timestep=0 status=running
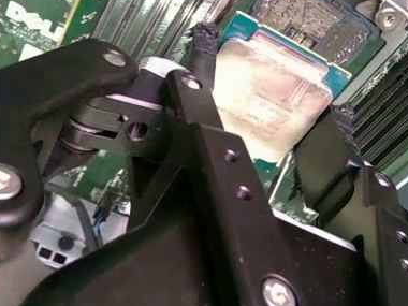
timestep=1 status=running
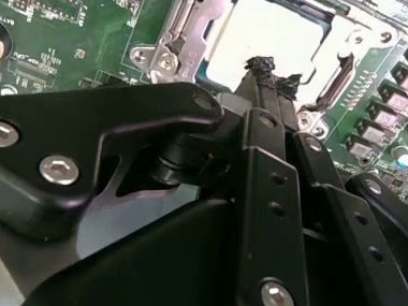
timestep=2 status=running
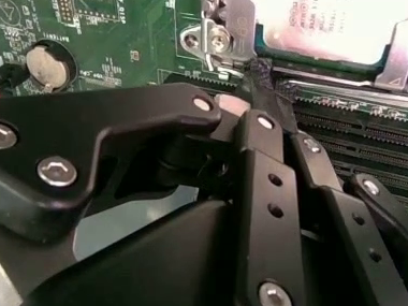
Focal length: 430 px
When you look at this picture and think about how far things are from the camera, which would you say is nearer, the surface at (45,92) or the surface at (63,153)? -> surface at (63,153)
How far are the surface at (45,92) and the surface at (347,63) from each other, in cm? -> 13.8
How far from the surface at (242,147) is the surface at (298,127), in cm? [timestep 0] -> 6.6
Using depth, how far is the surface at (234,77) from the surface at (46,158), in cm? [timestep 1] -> 12.5
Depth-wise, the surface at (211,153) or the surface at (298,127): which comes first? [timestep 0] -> surface at (211,153)
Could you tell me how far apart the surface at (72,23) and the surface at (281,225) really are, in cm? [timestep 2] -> 13.3
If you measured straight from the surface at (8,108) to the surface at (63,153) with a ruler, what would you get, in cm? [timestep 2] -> 1.4
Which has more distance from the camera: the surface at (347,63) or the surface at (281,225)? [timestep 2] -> surface at (347,63)
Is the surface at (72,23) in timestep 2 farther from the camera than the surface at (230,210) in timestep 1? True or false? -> True
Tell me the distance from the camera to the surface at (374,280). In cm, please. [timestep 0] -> 7.9
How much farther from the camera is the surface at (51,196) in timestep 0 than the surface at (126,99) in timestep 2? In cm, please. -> 17.3
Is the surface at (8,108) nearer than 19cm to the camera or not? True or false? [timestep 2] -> True
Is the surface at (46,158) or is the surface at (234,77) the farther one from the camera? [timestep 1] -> surface at (234,77)
